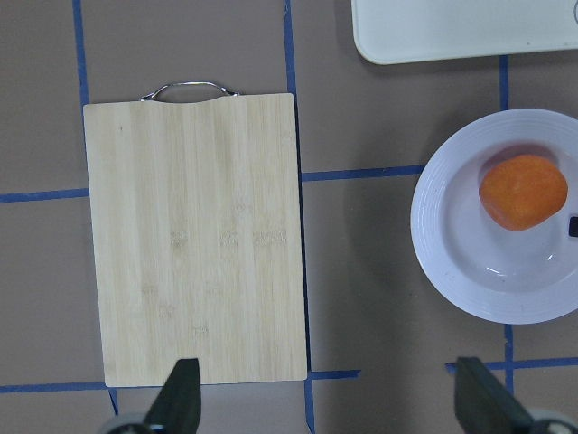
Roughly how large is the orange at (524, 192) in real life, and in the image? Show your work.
Physical span ~ 7.2 cm
Edges: (504, 162), (543, 221)
Span in pixels = sqrt((543 - 504)**2 + (221 - 162)**2) = 71 px
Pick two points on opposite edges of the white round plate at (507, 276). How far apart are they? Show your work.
Physical span ~ 22.7 cm
Edges: (494, 114), (494, 320)
Span in pixels = 320 - 114 = 206 px
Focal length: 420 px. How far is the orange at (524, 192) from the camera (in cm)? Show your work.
Depth = focal length * physical span / span in pixels = 420 * 7.2 / 71 = 42.6 cm
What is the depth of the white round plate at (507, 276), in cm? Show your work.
Depth = focal length * physical span / span in pixels = 420 * 22.7 / 206 = 46.3 cm
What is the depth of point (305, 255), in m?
0.493
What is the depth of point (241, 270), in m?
0.488
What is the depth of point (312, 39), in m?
0.473
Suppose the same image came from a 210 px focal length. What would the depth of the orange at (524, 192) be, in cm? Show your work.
Depth = focal length * physical span / span in pixels = 210 * 7.2 / 71 = 21.3 cm
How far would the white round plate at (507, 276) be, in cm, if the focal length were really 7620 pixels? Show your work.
Depth = focal length * physical span / span in pixels = 7620 * 22.7 / 206 = 839.7 cm
